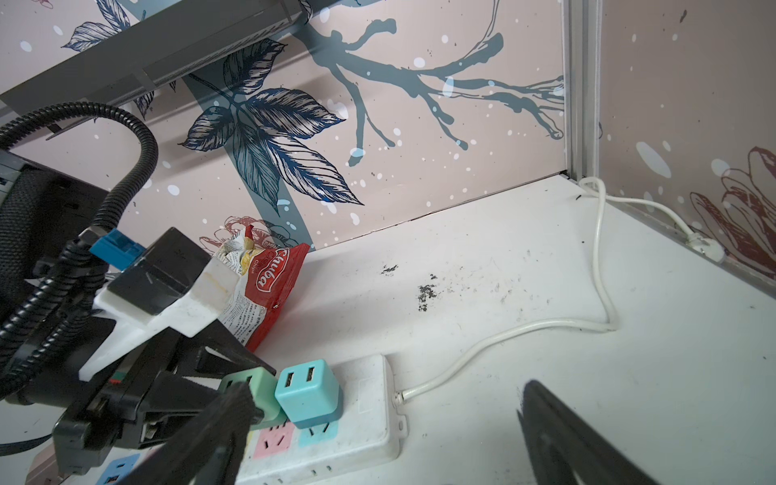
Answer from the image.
Provide the 3D position vector of the white power strip in the camera's frame, axes x right, y down, z forward, in cm.
(-7.8, 16.3, 21.7)
vector from the fingertips to the plug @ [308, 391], camera axes (x right, y down, z forward), in cm?
(-5.8, 5.8, 11.2)
